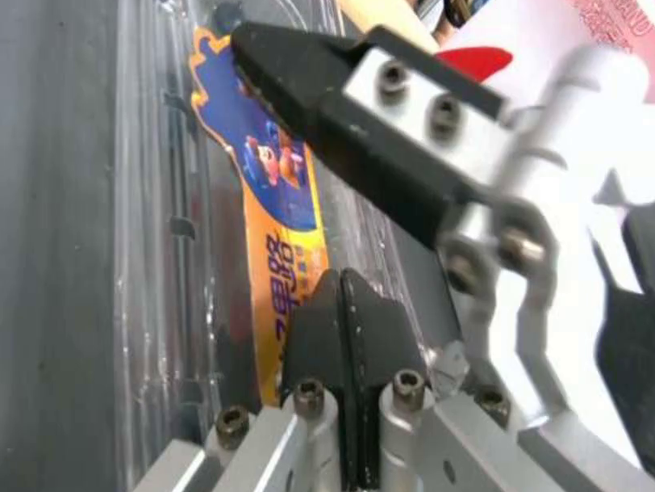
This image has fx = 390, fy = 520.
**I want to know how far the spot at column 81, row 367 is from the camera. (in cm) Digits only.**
9.5

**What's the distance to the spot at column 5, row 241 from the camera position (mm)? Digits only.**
90

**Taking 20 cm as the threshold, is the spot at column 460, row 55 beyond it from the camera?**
Yes.

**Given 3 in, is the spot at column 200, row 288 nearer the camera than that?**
No.

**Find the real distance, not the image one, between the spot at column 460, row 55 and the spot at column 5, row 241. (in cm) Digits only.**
33.1

